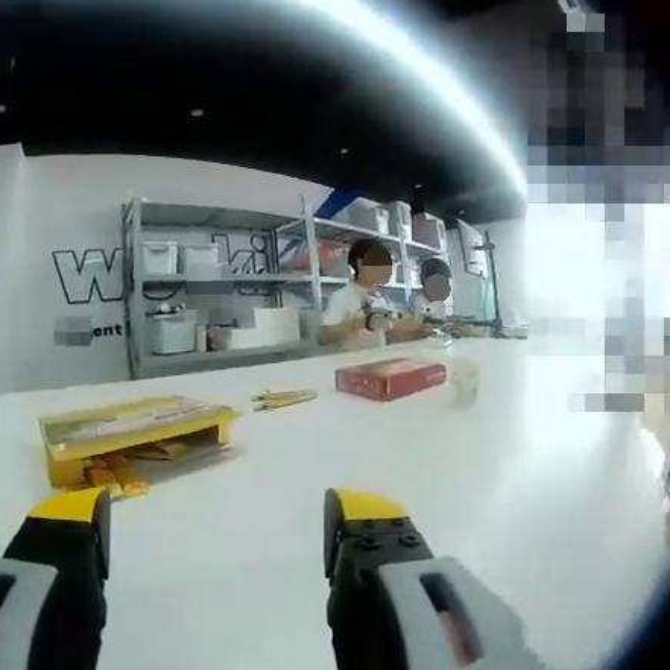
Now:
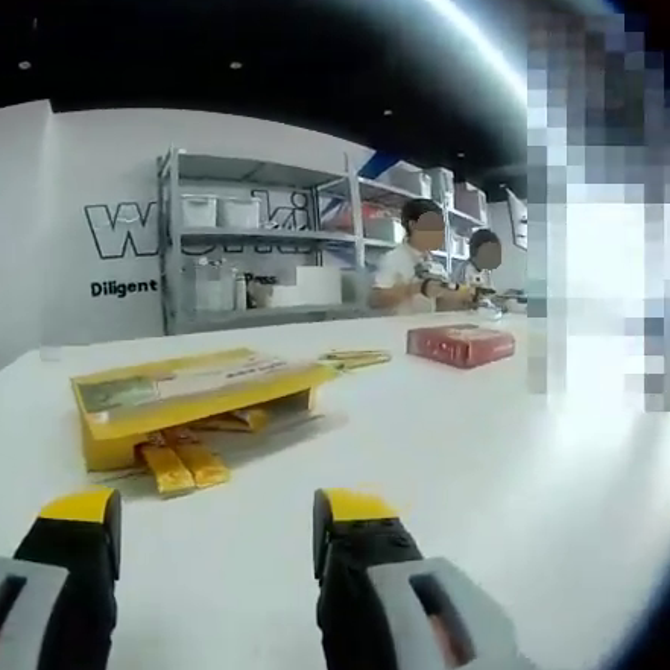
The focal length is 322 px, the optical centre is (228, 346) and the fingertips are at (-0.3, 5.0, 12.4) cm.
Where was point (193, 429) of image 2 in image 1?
[127, 457]
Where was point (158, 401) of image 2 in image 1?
[103, 435]
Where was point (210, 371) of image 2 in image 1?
[143, 414]
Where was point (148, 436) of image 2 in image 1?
[94, 461]
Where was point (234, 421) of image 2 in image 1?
[158, 452]
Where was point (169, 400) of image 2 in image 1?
[111, 434]
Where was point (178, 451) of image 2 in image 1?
[116, 473]
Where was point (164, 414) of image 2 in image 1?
[104, 445]
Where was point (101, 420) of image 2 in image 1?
[59, 448]
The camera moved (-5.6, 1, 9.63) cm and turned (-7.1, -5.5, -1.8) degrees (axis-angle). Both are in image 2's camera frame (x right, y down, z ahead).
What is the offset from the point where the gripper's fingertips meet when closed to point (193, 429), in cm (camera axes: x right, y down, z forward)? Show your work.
Same point in image 1: (127, 457)
Lens distortion: too large to triangulate
Estimated depth ≈ 30.3 cm
Right of the camera ≈ -3.4 cm
Down from the camera ≈ 8.0 cm
From the fingertips = (right, down, depth) - fingertips = (-3.4, 8.0, 30.3) - (-0.3, 5.0, 12.4) = (-3.1, 3.0, 17.9) cm
Would the fingertips close on that exact spot? no
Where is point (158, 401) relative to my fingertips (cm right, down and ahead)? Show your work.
Same point in image 1: (103, 435)
Lens distortion: too large to triangulate
Estimated depth ≈ 25.4 cm
Right of the camera ≈ -5.7 cm
Down from the camera ≈ 4.5 cm
From the fingertips = (right, down, depth) - fingertips = (-5.7, 4.5, 25.4) - (-0.3, 5.0, 12.4) = (-5.4, -0.5, 13.0) cm
Would the fingertips close on that exact spot? no
